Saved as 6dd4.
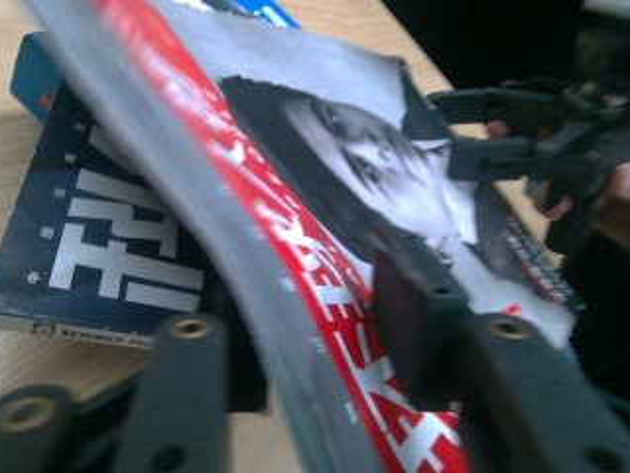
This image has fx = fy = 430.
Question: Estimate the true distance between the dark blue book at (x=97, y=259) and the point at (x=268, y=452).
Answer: Straight-line distance, the dark blue book at (x=97, y=259) to the point at (x=268, y=452): 109 millimeters.

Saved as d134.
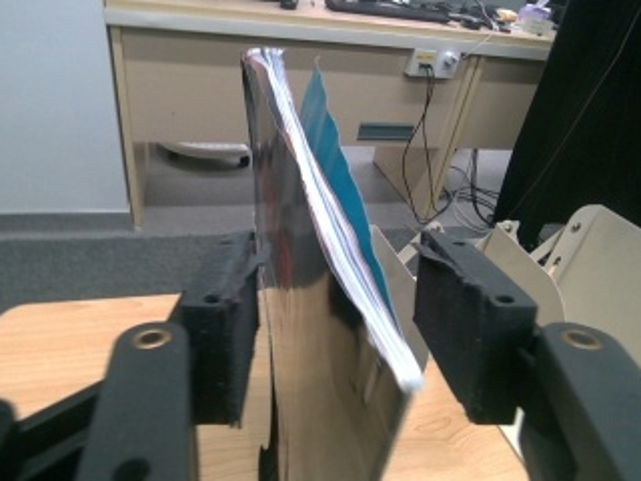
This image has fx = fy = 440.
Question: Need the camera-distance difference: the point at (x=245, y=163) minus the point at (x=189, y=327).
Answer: The distance from the camera to the point at (x=245, y=163) minus the distance to the point at (x=189, y=327) comes out to 2014 millimeters.

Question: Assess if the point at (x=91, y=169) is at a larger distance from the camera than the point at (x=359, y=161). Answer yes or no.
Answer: no

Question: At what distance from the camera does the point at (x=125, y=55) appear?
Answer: Along the camera's viewing axis, the point at (x=125, y=55) is 1228 millimeters out.

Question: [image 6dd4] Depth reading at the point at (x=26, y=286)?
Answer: The estimated depth of the point at (x=26, y=286) from the camera is 97 millimeters.

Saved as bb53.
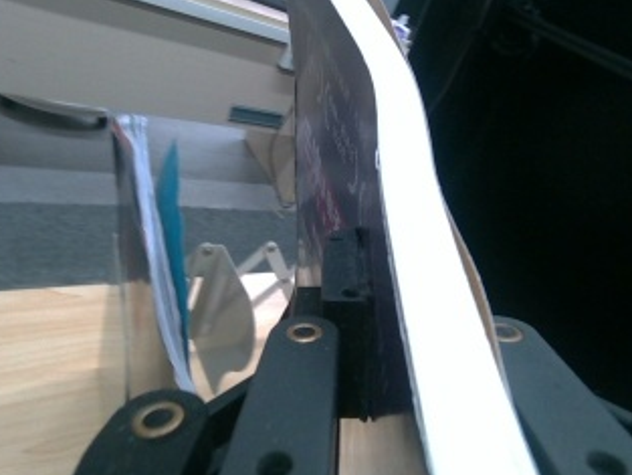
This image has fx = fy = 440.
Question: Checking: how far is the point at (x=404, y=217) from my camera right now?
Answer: The camera sees the point at (x=404, y=217) at a depth of 73 millimeters.

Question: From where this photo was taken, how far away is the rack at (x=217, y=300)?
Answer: From the lens, the rack at (x=217, y=300) is about 426 millimeters away.

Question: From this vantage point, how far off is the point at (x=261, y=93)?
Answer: The point at (x=261, y=93) sits 1619 millimeters from the camera.

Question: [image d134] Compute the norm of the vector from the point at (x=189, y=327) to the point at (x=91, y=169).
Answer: Going straight from the point at (x=189, y=327) to the point at (x=91, y=169) covers 1538 millimeters.

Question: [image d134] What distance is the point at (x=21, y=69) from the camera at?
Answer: The depth at the point at (x=21, y=69) is 1167 millimeters.

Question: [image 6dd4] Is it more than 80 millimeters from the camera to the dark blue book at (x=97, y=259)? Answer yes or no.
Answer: yes

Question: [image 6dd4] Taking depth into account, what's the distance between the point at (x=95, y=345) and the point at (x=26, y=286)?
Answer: As the crow flies, the point at (x=95, y=345) to the point at (x=26, y=286) is 61 millimeters.

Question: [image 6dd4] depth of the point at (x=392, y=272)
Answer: The distance from the camera to the point at (x=392, y=272) is 90 millimeters.

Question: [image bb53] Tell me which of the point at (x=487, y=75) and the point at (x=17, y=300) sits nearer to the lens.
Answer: Comparing the point at (x=487, y=75) and the point at (x=17, y=300), the smaller distance from the camera belongs to the point at (x=17, y=300).

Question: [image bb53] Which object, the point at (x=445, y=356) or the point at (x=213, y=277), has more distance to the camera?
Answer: Of the point at (x=445, y=356) and the point at (x=213, y=277), the one with the larger depth is the point at (x=213, y=277).

